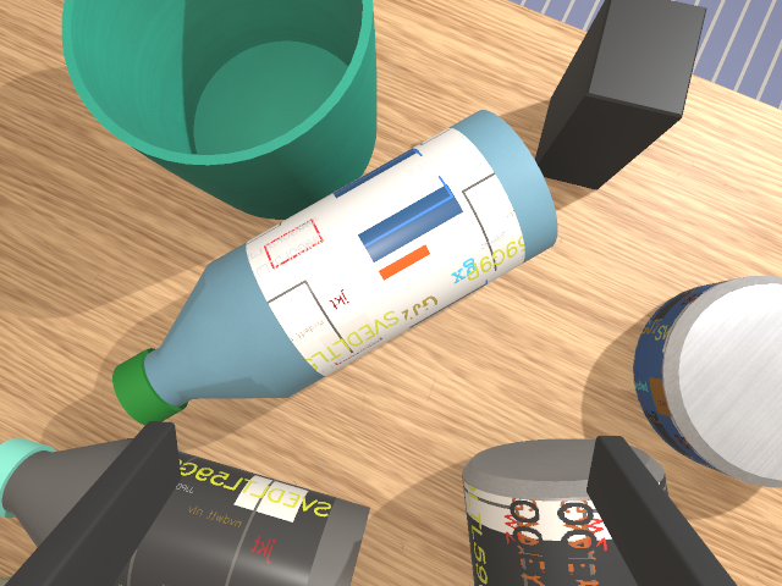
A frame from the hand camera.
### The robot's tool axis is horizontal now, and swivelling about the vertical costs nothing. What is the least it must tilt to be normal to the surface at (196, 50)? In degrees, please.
Around 4°

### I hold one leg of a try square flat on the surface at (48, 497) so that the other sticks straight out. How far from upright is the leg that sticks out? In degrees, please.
Around 30°

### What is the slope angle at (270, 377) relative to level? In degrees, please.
Around 47°

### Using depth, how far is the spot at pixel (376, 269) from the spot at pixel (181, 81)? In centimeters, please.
Around 14.6 centimetres

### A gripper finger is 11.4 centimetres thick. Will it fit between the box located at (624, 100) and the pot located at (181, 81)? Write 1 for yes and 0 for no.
0

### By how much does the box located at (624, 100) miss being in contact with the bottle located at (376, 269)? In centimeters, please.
Around 2.2 centimetres

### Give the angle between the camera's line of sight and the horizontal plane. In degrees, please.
Around 83°

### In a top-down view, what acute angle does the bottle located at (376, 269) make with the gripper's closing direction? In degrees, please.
Around 31°

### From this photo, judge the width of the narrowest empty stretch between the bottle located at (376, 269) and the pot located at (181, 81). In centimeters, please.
Around 0.7 centimetres

